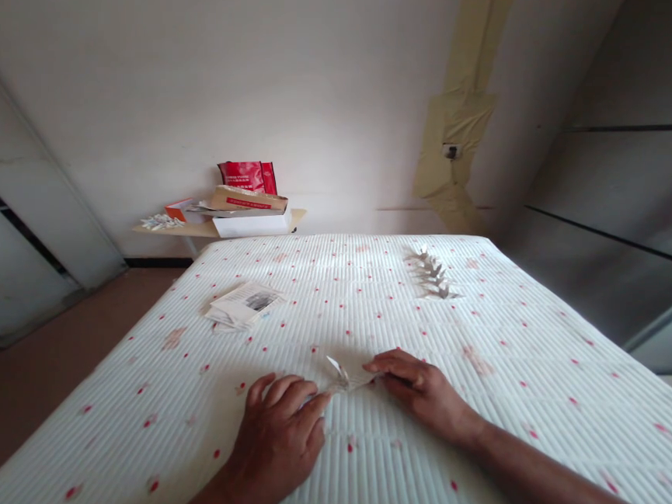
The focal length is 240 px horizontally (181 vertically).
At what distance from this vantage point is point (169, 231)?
107.7 centimetres

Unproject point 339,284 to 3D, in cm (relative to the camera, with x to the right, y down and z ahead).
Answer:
(0.4, 9.6, 56.8)

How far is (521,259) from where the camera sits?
1.404m

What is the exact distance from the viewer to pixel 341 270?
617 mm

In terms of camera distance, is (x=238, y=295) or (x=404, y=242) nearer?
(x=238, y=295)

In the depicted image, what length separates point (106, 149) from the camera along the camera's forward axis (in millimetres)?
1220

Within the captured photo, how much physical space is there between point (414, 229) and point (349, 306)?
43.96 inches

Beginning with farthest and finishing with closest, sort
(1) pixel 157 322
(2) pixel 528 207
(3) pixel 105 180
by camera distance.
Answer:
(3) pixel 105 180, (2) pixel 528 207, (1) pixel 157 322

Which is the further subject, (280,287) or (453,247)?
(453,247)

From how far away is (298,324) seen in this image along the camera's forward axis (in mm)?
461

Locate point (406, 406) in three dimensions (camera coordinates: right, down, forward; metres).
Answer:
(0.075, 0.223, 0.292)

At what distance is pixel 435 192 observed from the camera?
128.7 centimetres

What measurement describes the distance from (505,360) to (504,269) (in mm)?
304

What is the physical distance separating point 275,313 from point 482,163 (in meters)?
1.295

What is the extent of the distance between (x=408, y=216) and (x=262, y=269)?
3.534ft

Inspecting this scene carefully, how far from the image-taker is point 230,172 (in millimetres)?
1045

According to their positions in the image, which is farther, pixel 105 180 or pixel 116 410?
pixel 105 180

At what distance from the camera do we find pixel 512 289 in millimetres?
548

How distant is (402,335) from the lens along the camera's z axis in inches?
17.32

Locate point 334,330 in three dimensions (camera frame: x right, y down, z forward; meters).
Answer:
(-0.005, 0.182, 0.447)

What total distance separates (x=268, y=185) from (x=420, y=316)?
3.287 feet

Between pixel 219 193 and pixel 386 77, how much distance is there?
1.011m

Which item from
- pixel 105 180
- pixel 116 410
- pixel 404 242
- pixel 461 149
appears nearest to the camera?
pixel 116 410
